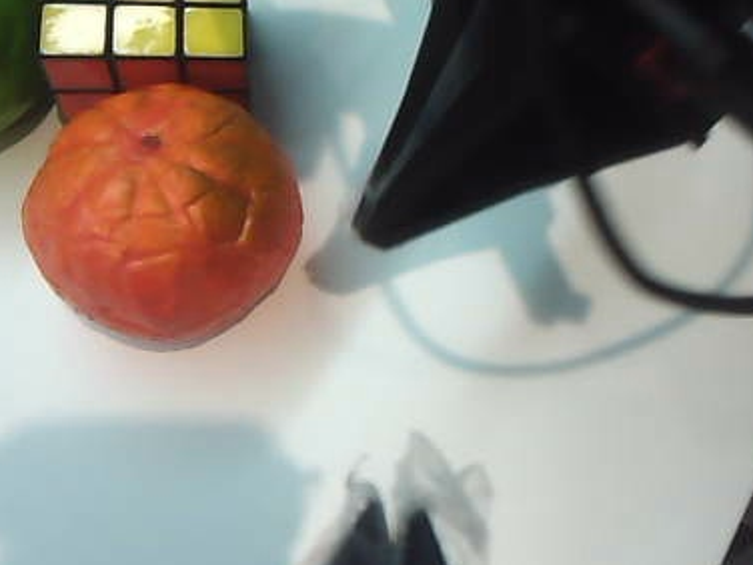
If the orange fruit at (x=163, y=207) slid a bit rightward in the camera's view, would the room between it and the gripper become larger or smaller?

Smaller

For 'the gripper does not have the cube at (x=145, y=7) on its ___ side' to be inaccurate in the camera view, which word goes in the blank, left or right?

Left

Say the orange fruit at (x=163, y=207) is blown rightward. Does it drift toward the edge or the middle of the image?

The middle

